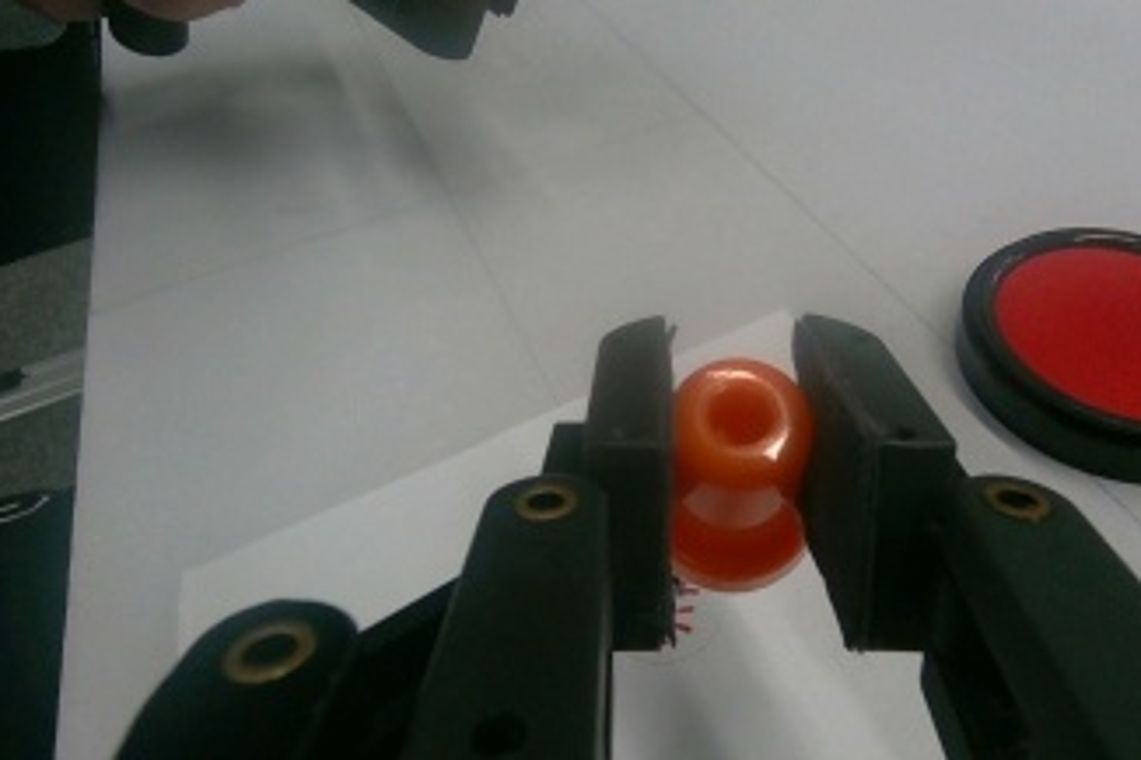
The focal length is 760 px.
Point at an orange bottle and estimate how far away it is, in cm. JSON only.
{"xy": [743, 418], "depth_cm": 8.4}
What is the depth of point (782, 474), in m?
0.081
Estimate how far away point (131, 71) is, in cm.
31.9
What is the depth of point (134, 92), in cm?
30.6
